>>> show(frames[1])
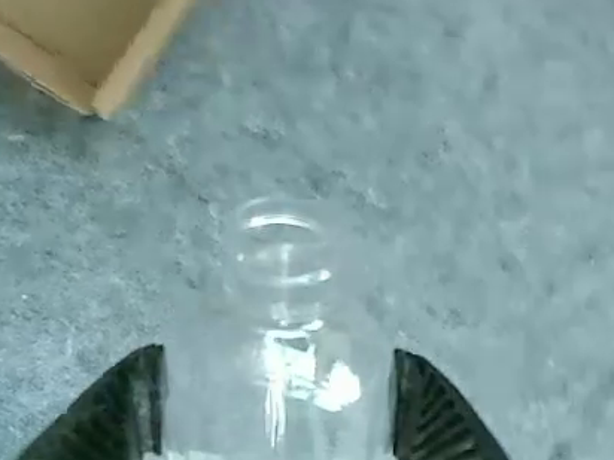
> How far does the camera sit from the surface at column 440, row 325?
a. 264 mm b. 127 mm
a
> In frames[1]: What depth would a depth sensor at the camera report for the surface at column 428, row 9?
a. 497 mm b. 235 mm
b
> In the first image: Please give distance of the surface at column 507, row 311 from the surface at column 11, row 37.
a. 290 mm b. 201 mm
b
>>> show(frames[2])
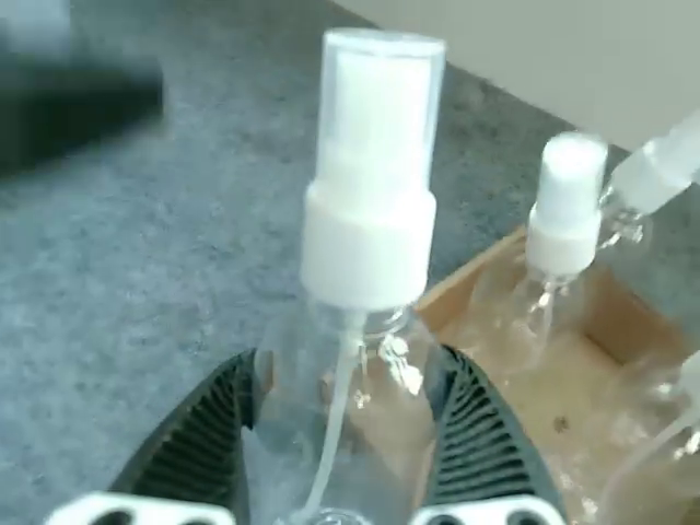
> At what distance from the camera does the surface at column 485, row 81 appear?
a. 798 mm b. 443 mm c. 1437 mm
b
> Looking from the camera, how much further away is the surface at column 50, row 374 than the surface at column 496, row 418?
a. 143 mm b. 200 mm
a
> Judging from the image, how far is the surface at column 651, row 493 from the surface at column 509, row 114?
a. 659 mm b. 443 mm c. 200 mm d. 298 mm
d
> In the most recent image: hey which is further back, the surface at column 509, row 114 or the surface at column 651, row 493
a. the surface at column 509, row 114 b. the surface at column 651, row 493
a
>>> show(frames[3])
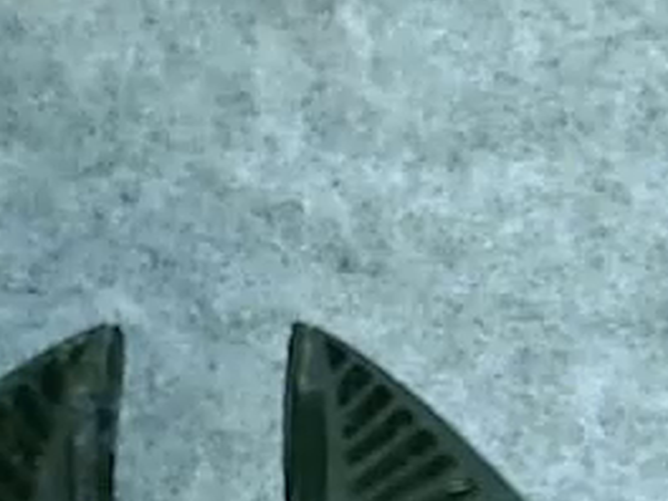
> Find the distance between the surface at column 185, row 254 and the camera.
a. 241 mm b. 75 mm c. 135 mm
c
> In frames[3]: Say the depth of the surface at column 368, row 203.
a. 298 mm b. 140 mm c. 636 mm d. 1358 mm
b
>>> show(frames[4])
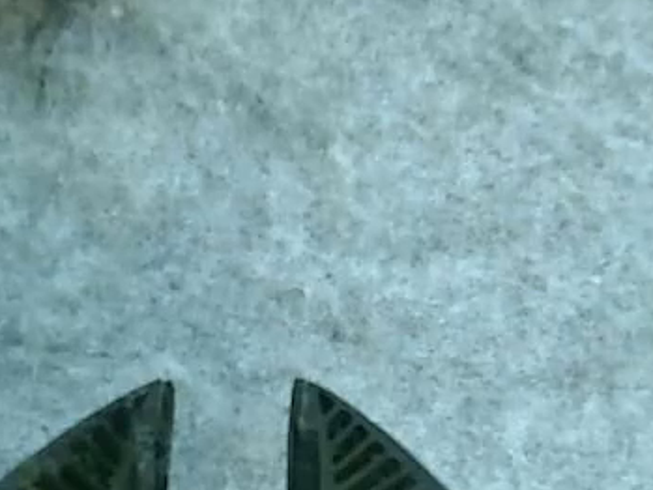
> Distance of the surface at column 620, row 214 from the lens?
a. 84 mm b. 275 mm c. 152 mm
c
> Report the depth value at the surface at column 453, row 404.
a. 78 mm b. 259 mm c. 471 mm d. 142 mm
d
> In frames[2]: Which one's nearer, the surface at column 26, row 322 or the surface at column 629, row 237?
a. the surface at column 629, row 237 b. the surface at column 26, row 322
a
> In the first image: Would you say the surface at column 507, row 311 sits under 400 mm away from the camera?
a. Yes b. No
a
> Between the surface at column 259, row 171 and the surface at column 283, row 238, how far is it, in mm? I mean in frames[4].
12 mm.
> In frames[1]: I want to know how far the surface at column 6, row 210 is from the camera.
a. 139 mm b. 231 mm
b
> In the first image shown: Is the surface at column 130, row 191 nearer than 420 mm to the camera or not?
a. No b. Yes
b
